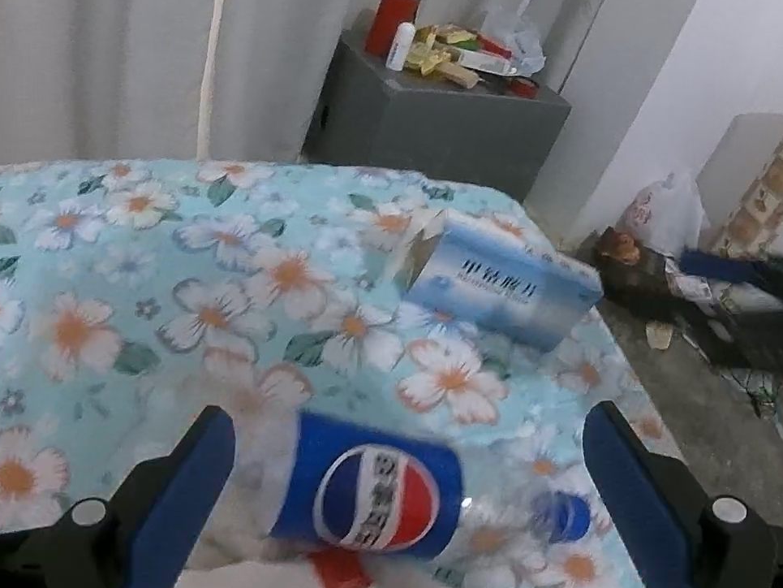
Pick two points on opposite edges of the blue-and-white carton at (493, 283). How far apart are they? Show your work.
Real span ≈ 7.1 cm
Endpoints: (479, 324), (512, 234)
Span in pixels = sqrt((512 - 479)^2 + (324 - 234)^2) = 96 px
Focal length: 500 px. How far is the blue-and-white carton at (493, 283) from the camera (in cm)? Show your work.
Depth = focal length * real span / span in pixels = 500 * 7.1 / 96 = 37.0 cm
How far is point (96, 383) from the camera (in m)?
0.244
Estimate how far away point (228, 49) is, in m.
0.886
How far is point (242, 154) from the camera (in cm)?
107.8
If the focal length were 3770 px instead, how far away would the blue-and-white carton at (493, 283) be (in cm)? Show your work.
Depth = focal length * real span / span in pixels = 3770 * 7.1 / 96 = 278.8 cm
